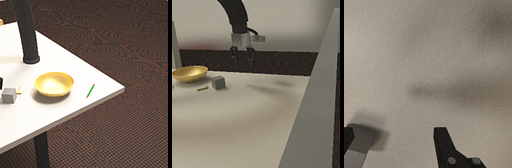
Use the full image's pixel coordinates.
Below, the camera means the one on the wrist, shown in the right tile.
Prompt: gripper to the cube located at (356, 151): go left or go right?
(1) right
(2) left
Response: 2

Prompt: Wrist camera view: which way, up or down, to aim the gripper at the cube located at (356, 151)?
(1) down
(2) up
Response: 1

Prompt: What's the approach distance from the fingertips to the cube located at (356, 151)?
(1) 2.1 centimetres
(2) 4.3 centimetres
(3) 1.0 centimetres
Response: 2

